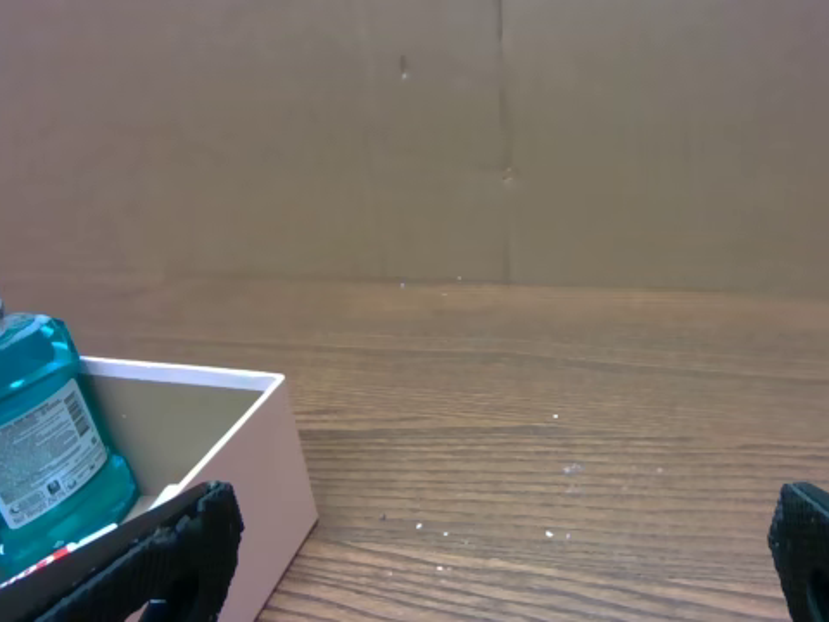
finger-to-bottle gap: 12.3 inches
